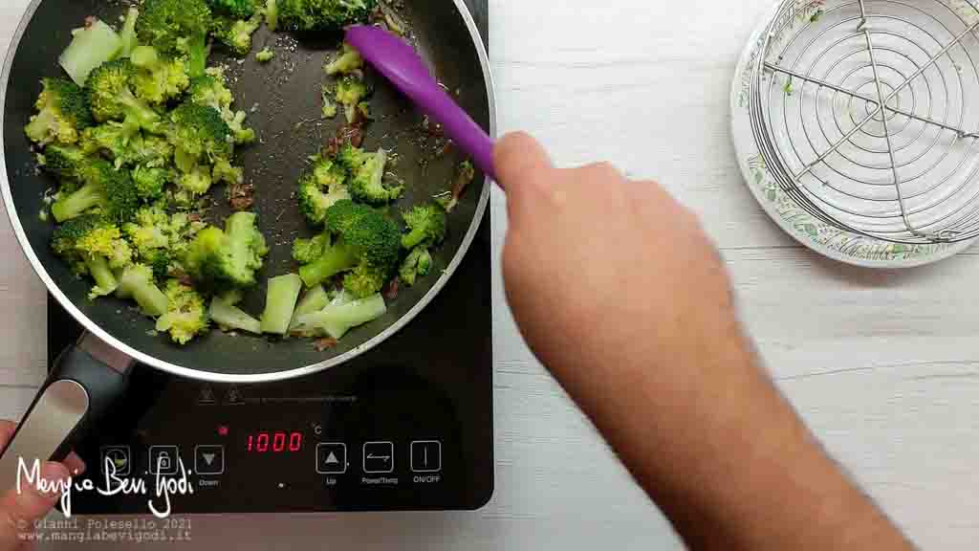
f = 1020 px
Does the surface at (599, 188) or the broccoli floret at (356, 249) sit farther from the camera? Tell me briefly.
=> My answer is the broccoli floret at (356, 249).
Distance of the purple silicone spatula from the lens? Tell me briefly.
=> Somewhere near 22.9 in.
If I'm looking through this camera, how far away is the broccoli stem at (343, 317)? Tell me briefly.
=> It's about 24.0 in away.
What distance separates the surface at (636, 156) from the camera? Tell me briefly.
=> The surface at (636, 156) sits about 25.7 in away.
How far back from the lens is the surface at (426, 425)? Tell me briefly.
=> About 24.3 in.
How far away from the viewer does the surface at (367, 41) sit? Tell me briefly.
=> Depth: 23.8 in.
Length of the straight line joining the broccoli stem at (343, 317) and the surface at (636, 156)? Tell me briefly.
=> About 8.3 in, straight-line.
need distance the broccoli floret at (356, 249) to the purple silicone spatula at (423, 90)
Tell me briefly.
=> My estimate is 3.9 in.
